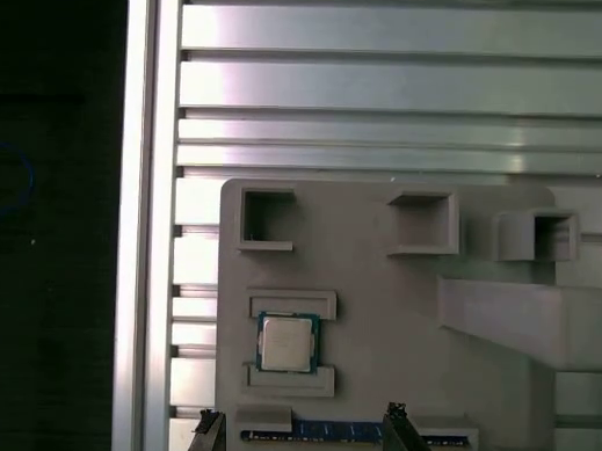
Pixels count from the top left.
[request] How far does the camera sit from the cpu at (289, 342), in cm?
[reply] 27.9 centimetres
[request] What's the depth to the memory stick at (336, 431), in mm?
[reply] 275 millimetres
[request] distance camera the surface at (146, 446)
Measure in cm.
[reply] 29.2 centimetres
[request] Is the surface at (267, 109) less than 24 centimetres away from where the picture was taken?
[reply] no
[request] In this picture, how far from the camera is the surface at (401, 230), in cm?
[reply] 30.0 centimetres
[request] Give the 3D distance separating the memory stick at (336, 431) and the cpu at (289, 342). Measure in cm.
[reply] 6.2 centimetres
